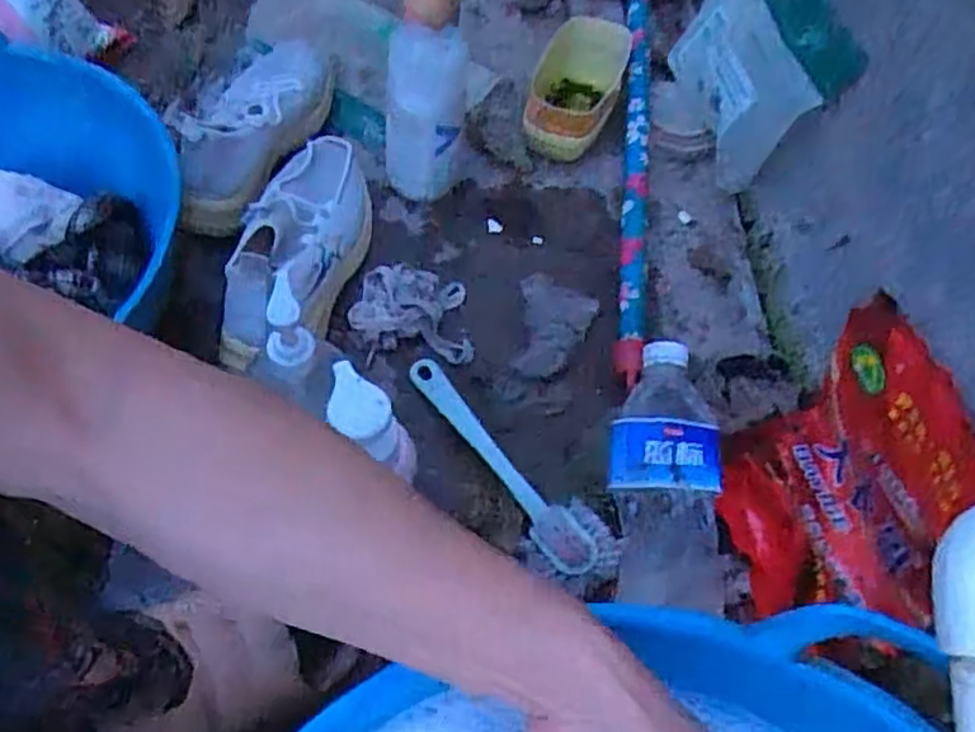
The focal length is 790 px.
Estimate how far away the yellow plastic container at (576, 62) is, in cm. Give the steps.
Edges: (599, 17), (551, 159)
Actual size across the line of sight ≈ 14.7 cm
Apparent size = √((599 - 551)² + (159 - 17)²) = 150 px
Distance from the camera = focal length · actual size / apparent size = 790 · 14.7 / 150 = 77.4 cm
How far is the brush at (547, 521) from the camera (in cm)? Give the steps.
Edges: (408, 375), (609, 576)
Actual size across the line of sight ≈ 20.7 cm
Apparent size = √((609 - 408)² + (576 - 375)²) = 284 px
Distance from the camera = focal length · actual size / apparent size = 790 · 20.7 / 284 = 57.6 cm
